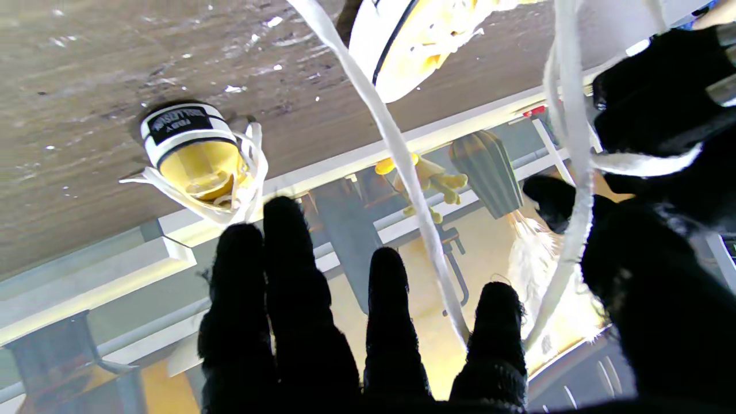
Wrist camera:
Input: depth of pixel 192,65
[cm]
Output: 19.5
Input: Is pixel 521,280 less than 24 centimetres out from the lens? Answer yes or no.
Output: No
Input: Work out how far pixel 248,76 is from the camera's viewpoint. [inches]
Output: 9.1
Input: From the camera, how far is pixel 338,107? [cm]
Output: 35.3
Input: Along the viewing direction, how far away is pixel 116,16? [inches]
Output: 5.6
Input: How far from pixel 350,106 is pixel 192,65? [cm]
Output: 20.0
